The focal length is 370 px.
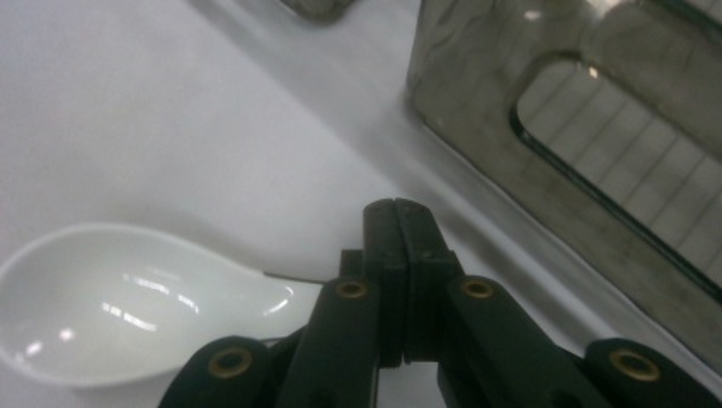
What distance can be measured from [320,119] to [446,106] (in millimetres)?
45

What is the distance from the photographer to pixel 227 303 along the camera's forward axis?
3.69 inches

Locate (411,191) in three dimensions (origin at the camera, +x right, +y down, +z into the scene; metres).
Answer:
(0.017, -0.004, 0.124)

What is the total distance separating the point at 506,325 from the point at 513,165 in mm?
60

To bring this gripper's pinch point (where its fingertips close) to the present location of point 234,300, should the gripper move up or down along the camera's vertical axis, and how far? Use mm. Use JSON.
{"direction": "down", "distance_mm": 18}

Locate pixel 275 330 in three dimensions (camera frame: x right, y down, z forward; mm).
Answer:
(-21, 32, 93)

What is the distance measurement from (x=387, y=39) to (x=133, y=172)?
0.102 m

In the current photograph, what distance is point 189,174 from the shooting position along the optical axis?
0.125 meters

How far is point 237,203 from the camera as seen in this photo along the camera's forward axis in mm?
123

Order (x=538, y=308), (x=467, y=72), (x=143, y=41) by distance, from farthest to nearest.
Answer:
(x=143, y=41)
(x=538, y=308)
(x=467, y=72)

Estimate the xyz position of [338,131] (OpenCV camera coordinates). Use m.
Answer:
(-0.008, -0.025, 0.129)

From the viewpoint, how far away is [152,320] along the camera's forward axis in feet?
0.304

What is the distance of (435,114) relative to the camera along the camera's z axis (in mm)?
118

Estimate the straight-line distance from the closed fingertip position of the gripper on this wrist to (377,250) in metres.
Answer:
0.034

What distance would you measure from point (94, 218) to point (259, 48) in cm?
8.2

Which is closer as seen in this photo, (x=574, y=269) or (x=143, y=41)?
(x=574, y=269)

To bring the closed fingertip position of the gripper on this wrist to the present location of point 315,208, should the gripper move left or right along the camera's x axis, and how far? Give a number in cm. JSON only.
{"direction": "left", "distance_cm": 2.4}

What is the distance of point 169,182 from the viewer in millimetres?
125

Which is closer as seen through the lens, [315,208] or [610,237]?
[610,237]

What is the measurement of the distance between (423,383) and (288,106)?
101 mm

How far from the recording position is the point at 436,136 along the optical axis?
12.8 cm

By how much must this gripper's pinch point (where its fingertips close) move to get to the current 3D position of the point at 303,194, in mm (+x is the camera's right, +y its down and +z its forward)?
(-28, -10, 12)

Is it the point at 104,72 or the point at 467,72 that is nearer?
the point at 467,72

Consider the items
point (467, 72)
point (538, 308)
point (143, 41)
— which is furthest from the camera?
point (143, 41)

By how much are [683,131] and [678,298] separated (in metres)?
0.055

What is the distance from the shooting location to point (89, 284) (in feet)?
0.302

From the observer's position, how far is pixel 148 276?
93 millimetres
